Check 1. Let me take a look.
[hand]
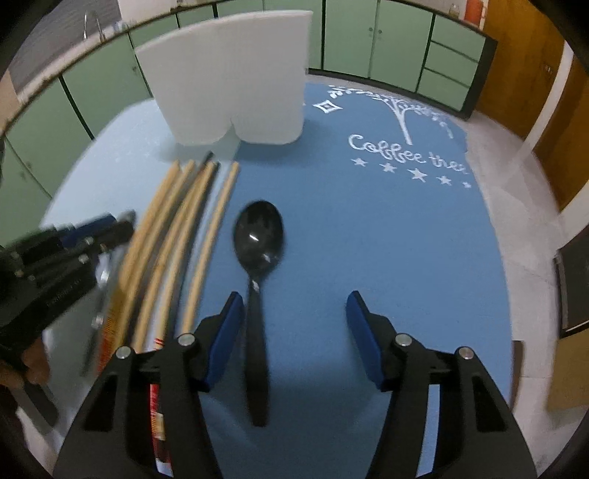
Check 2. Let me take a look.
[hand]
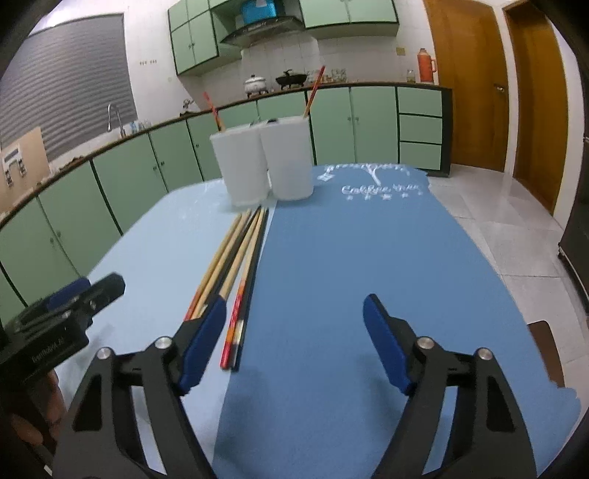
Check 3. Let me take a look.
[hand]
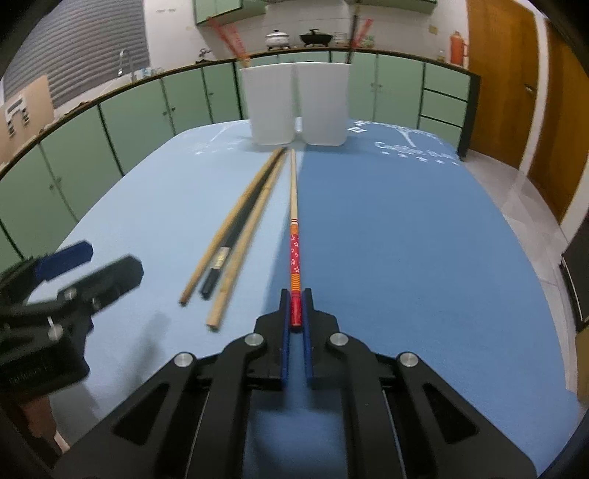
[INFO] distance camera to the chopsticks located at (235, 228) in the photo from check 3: 17.8 centimeters
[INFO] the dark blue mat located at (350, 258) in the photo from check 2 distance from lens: 22.1 centimeters
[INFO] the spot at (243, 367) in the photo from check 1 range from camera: 11.1 centimeters
